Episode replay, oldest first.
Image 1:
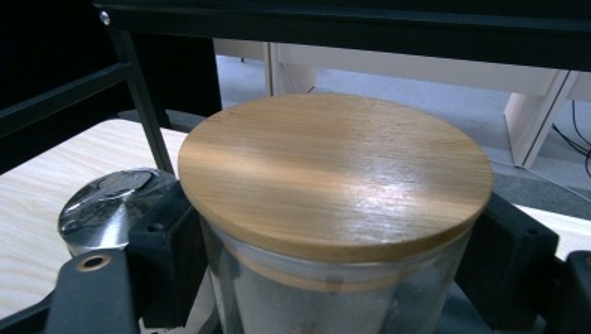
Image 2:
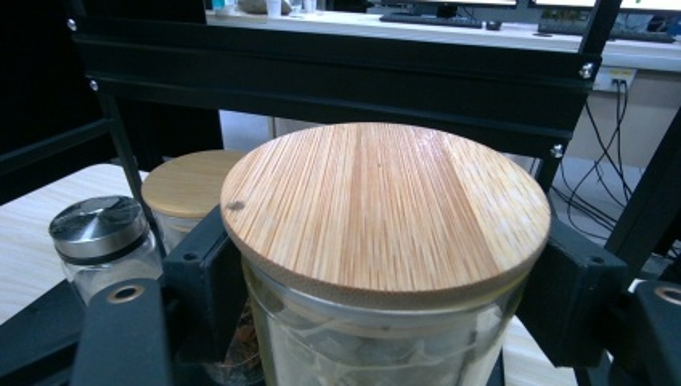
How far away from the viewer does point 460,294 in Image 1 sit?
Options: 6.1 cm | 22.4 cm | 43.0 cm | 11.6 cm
22.4 cm
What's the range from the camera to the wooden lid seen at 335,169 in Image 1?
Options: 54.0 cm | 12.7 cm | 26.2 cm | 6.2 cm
6.2 cm
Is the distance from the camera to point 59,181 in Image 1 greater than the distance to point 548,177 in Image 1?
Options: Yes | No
No
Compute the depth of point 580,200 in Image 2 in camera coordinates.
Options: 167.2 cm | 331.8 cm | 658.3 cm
167.2 cm
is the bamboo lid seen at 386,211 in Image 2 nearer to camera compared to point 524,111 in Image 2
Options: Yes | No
Yes
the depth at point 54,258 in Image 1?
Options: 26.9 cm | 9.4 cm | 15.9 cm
26.9 cm
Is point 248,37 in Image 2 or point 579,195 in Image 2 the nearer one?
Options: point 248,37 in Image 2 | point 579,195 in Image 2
point 248,37 in Image 2
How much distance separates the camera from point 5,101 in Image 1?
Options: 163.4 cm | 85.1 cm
85.1 cm
